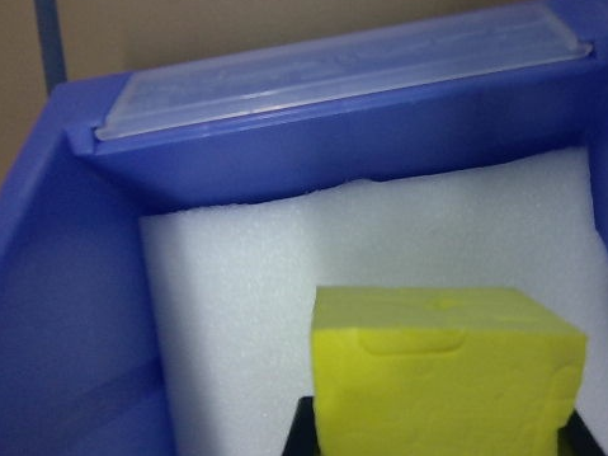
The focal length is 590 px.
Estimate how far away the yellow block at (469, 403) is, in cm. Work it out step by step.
Physical size: about 5.8 cm
Edge pixels: (314, 403), (574, 403)
Apparent size = 574 - 314 = 260 px
Distance from the camera = focal length * physical size / apparent size = 590 * 5.8 / 260 = 13.2 cm
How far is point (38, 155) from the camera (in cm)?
18.1
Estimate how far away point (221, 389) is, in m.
0.223
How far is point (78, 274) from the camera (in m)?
0.185
